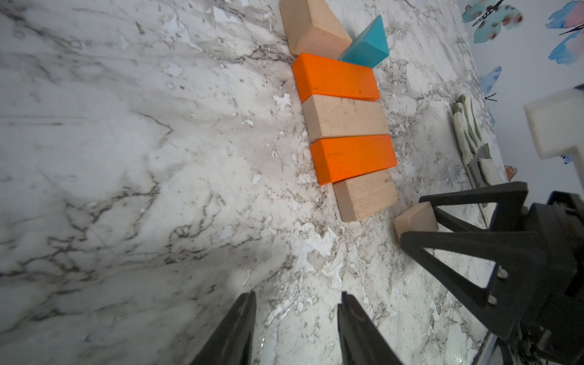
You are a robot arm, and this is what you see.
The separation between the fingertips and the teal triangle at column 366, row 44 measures 0.187 metres.
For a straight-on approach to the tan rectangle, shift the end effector 0.054 metres right and 0.010 metres up.
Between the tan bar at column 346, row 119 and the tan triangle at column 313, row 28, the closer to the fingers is the tan bar.
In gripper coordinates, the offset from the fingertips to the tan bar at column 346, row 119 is 0.041 metres right, 0.059 metres up and 0.100 metres forward.
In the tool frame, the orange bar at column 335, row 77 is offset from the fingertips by 0.032 metres right, 0.086 metres up and 0.116 metres forward.
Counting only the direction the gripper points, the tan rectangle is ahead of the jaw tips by 0.070 metres.
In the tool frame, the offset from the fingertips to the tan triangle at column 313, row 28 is 0.013 metres right, 0.113 metres up and 0.104 metres forward.
